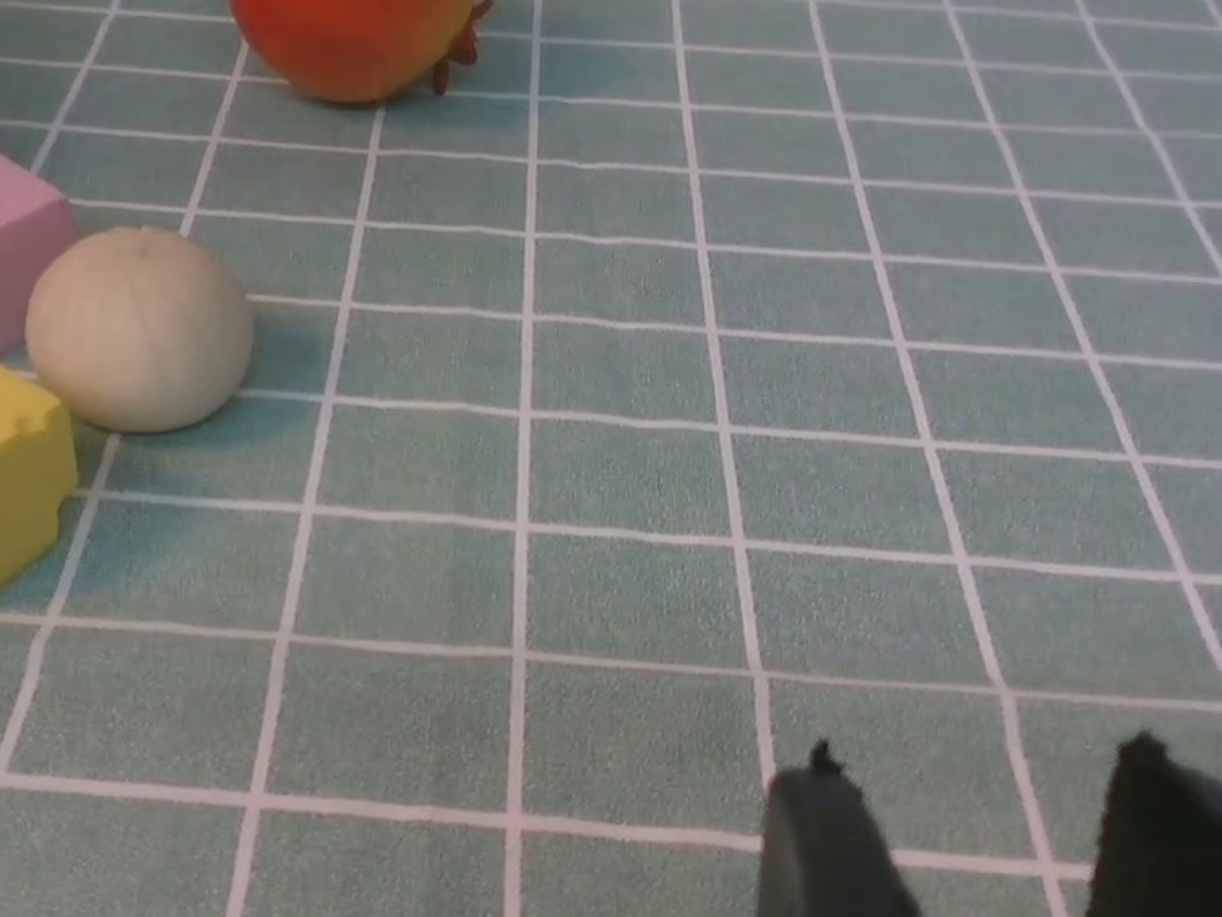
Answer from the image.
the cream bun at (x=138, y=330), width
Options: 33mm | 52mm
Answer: 52mm
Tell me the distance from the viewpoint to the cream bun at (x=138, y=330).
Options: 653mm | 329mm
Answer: 329mm
